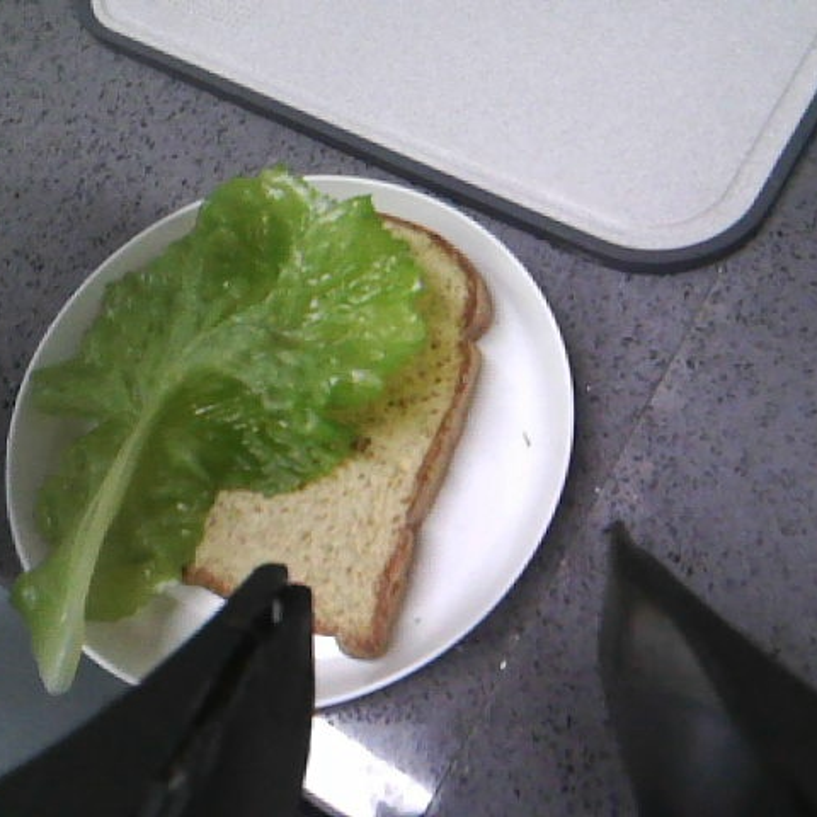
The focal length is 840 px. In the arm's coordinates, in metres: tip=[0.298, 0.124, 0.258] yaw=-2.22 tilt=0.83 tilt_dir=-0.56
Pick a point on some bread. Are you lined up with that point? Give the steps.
Bread: pixel (344, 531)
Where the gripper would land, going straight down: (509, 719)
Offset right in the image ≈ -0.045 m
Offset up in the image ≈ 0.051 m
Image right, in the arm's axes = (cos(yaw), sin(yaw)) = (cos(-2.22), sin(-2.22)) = (-0.605, -0.797)
Image up, in the arm's axes = (-sin(yaw), cos(yaw)) = (0.797, -0.605)
Move = offset right × image right + offset up × image up = -0.045 × (-0.605, -0.797) + 0.051 × (0.797, -0.605) = (0.068, 0.005) m
New position = tip + move = (0.298, 0.124) + (0.068, 0.005) = (0.366, 0.129) m
Length of the move = √(0.068² + 0.005²) = 0.068 m
Lined up (within 0.02 m)? 0.068 ≥ 0.02, so no
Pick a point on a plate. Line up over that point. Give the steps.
Plate: pixel (484, 528)
Where the gripper would land, going straight down: (509, 719)
Offset right in the image ≈ -0.004 m
Offset up in the image ≈ 0.055 m
Image right, in the arm's axes = (cos(yaw), sin(yaw)) = (cos(-2.22), sin(-2.22)) = (-0.605, -0.797)
Image up, in the arm's axes = (-sin(yaw), cos(yaw)) = (0.797, -0.605)
Move = offset right × image right + offset up × image up = -0.004 × (-0.605, -0.797) + 0.055 × (0.797, -0.605) = (0.046, -0.030) m
New position = tip + move = (0.298, 0.124) + (0.046, -0.030) = (0.344, 0.094) m
Length of the move = √(0.046² + (-0.030)²) = 0.055 m
Lined up already (within 0.02 m)? 0.055 ≥ 0.02, so no
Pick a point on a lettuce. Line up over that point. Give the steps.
Lettuce: pixel (220, 370)
Where the gripper would land, going straight down: (509, 719)
Offset right in the image ≈ -0.078 m
Offset up in the image ≈ 0.094 m
Image right, in the arm's axes = (cos(yaw), sin(yaw)) = (cos(-2.22), sin(-2.22)) = (-0.605, -0.797)
Image up, in the arm's axes = (-sin(yaw), cos(yaw)) = (0.797, -0.605)
Move = offset right × image right + offset up × image up = -0.078 × (-0.605, -0.797) + 0.094 × (0.797, -0.605) = (0.122, 0.005) m
New position = tip + move = (0.298, 0.124) + (0.122, 0.005) = (0.420, 0.129) m
Length of the move = √(0.122² + 0.005²) = 0.122 m
Lined up already (within 0.02 m)? 0.122 ≥ 0.02, so no
